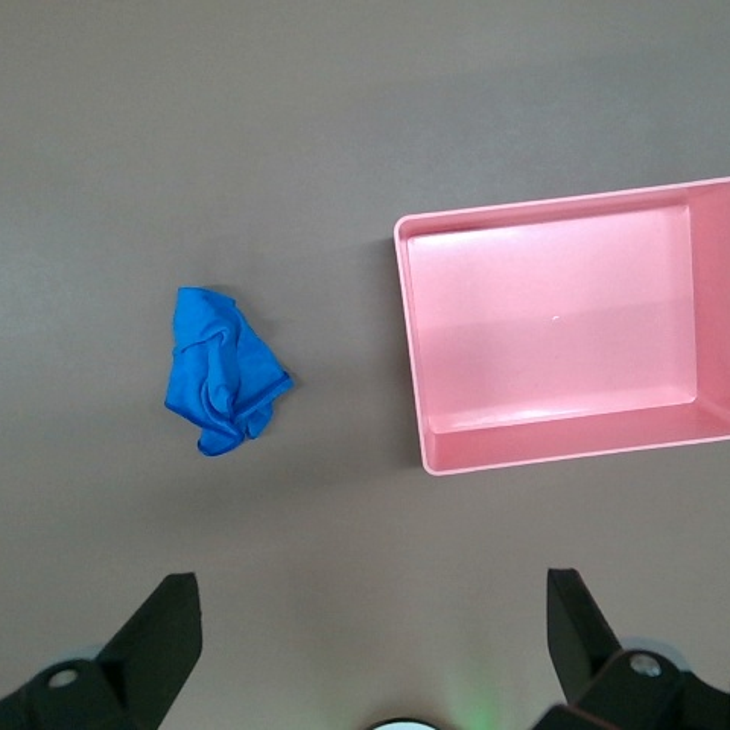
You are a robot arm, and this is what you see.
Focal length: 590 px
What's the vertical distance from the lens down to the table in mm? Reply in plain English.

The camera is at 620 mm.

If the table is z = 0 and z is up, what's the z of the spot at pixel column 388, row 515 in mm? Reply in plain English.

Its height is 0 mm.

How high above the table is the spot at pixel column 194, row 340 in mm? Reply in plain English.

It's 45 mm up.

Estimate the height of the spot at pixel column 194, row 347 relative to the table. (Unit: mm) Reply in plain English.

It's 44 mm up.

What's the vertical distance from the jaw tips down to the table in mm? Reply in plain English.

I'd estimate 469 mm.

